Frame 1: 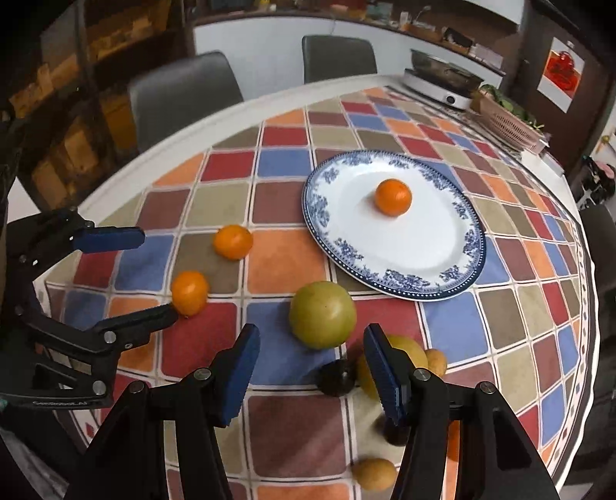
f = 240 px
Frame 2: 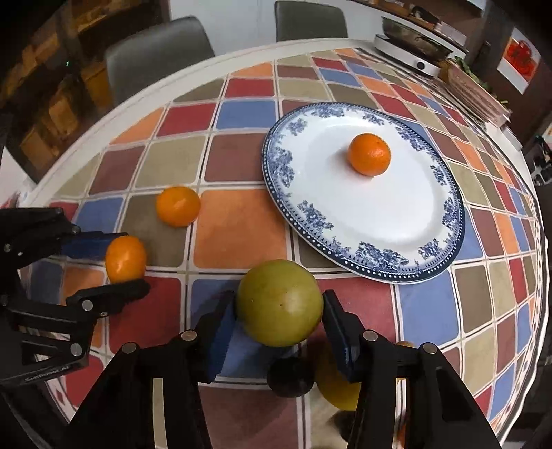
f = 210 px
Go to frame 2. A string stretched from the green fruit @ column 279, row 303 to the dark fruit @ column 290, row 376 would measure 50 mm.
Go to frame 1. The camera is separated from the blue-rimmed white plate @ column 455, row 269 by 205 mm.
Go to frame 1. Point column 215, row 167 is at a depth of 281 mm.
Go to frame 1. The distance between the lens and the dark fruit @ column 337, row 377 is 144 mm.
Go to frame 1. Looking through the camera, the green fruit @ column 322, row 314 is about 147 mm away.
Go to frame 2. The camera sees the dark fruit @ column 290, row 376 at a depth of 100 mm.
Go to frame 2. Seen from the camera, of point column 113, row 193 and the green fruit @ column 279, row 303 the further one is point column 113, row 193.
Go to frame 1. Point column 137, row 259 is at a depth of 202 mm.
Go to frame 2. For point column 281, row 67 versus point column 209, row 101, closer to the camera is point column 209, row 101.
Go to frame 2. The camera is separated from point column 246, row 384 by 113 mm.
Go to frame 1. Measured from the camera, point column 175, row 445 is 121 mm away.
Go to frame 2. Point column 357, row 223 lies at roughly 160 mm from the camera.
